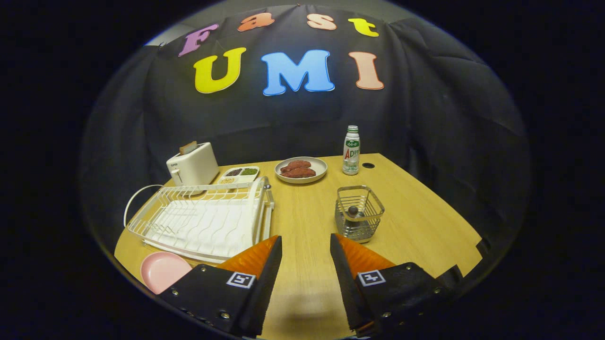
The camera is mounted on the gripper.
How far into the scene is the white dish rack @ 203,219, counting from the camera? A rough figure will do.
Answer: About 33 cm from the camera.
Depth of the point at 312,63 from the viewer? A rough figure will do.
Answer: Depth: 58 cm.
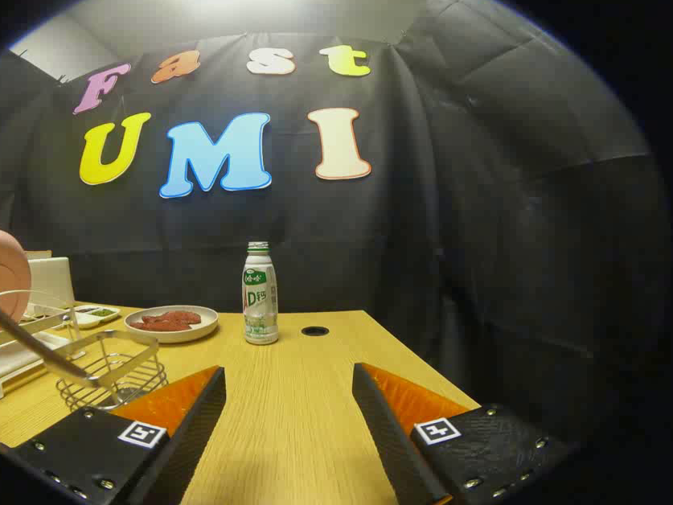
How far into the scene is the white bottle @ 260,295, counting from the camera? A rough figure will do.
Answer: About 42 cm from the camera.
Depth of the small tray @ 96,314 from the viewer? A rough figure will do.
Answer: Depth: 41 cm.
